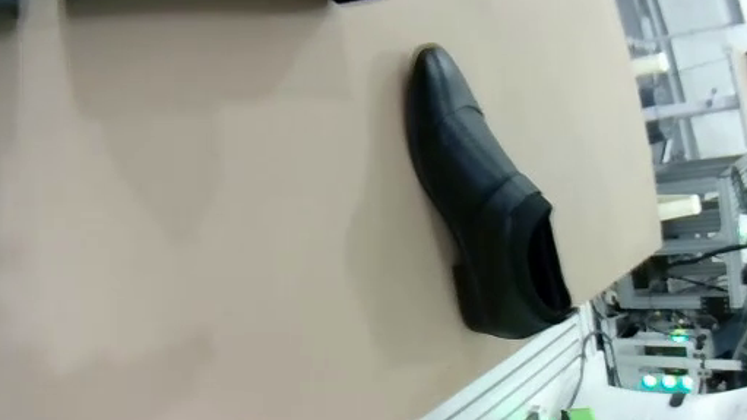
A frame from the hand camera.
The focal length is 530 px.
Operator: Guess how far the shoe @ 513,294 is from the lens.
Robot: 17.3 inches.
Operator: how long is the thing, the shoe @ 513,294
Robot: 10.5 inches.
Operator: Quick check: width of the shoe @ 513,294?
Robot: 3.3 inches.
